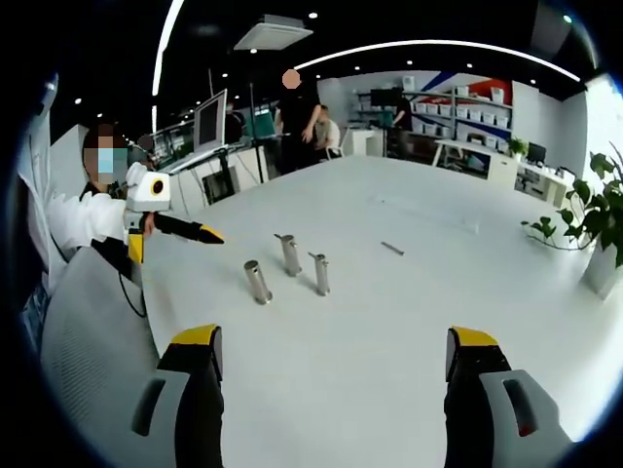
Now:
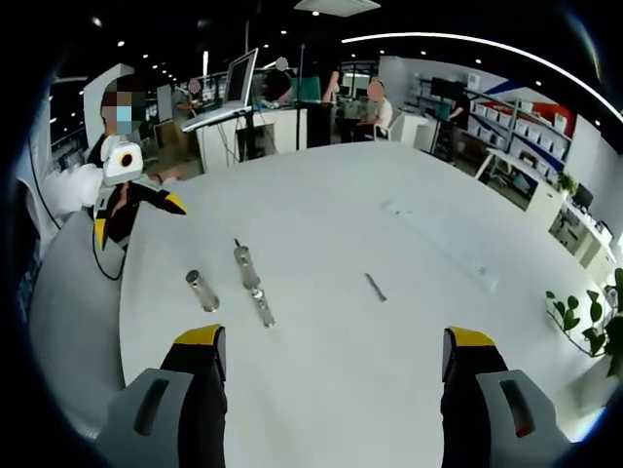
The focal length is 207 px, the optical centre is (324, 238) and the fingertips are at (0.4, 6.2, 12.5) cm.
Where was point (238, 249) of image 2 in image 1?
[282, 239]
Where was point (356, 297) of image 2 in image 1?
[380, 258]
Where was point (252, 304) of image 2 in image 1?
[302, 283]
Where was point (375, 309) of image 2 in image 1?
[397, 264]
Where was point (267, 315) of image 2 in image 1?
[324, 280]
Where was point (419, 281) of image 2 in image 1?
[420, 237]
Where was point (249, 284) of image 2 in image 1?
[293, 270]
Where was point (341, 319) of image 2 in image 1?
[377, 273]
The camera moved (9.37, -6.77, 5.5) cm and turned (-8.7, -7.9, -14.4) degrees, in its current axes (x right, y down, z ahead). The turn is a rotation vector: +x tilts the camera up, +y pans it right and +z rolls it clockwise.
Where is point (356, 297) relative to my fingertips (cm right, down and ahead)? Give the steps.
Match in image 1: (380, 258)
Lens distortion: small
With the camera's turn undone = (380, 258) rotated by (8.7, 7.9, 14.4) degrees = (408, 244)
Parallax in y = 244 - 297 = -53 px
Pixels from centre = 244 - 238 = 6 px
Depth = (focal length · move down - pixels from centre · move ahead) / parallax = (207 · (-6.77) - 6 · 5.5) / (-53) = (-1401.39 - 33) / (-53) = -1434.39 / (-53) = 27.1 cm
Right of the camera ≈ 4.4 cm
Down from the camera ≈ 8.0 cm
From the fingertips = (right, down, depth) - fingertips = (4.4, 8.0, 27.1) - (0.4, 6.2, 12.5) = (4.0, 1.8, 14.6) cm
If I closed now, would that point be between the fingertips? no
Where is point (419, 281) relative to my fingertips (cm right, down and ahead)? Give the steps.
Match in image 1: (420, 237)
Lens distortion: small
With the camera's turn undone = (420, 237) rotated by (8.7, 7.9, 14.4) degrees = (458, 234)
Parallax in y = 234 - 281 = -47 px
Pixels from centre = 234 - 238 = -4 px
Depth = (focal length · move down - pixels from centre · move ahead) / parallax = (207 · (-6.77) - (-4) · 5.5) / (-47) = (-1401.39 - (-22)) / (-47) = -1379.39 / (-47) = 29.3 cm
Right of the camera ≈ 14.7 cm
Down from the camera ≈ 6.7 cm
From the fingertips = (right, down, depth) - fingertips = (14.7, 6.7, 29.3) - (0.4, 6.2, 12.5) = (14.3, 0.5, 16.8) cm
If I closed now, would that point be between the fingertips? no
